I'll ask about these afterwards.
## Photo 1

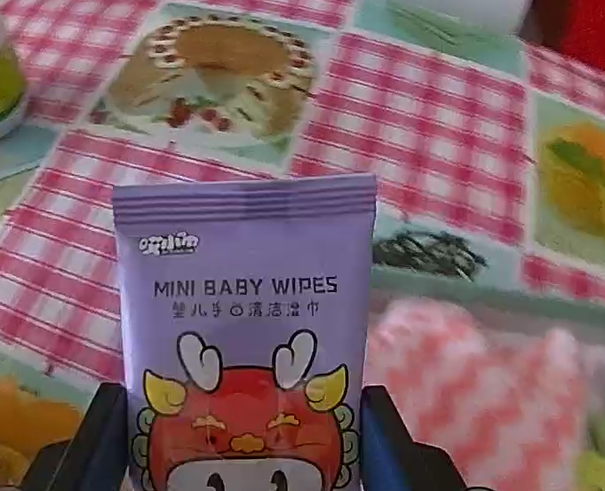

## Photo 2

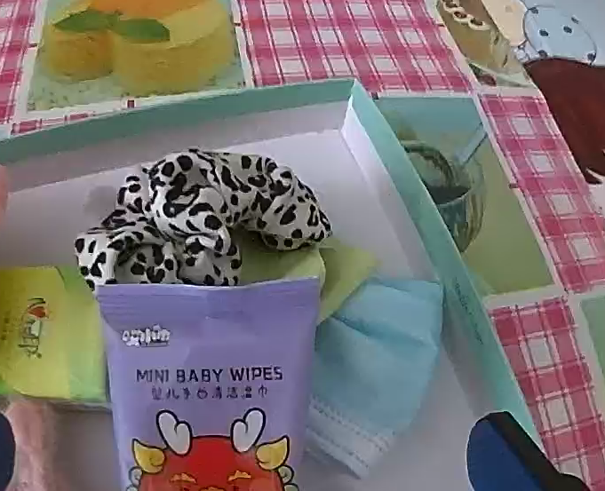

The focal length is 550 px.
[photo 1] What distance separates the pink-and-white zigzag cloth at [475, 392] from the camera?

6.0 in

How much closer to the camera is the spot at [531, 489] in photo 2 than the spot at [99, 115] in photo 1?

7.6 in

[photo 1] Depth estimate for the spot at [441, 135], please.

11.1 in

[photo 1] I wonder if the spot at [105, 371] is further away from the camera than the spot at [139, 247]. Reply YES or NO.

YES

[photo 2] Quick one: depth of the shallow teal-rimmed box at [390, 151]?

8.5 in

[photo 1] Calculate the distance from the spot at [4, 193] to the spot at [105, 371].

4.5 in

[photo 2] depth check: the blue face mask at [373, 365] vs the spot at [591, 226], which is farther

The spot at [591, 226]

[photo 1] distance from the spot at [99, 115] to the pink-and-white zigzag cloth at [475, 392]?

9.1 in

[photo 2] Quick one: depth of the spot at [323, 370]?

6.6 in

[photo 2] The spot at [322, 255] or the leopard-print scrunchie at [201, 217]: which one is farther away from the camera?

The spot at [322, 255]

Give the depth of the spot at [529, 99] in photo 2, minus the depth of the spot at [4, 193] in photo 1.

1.6 in

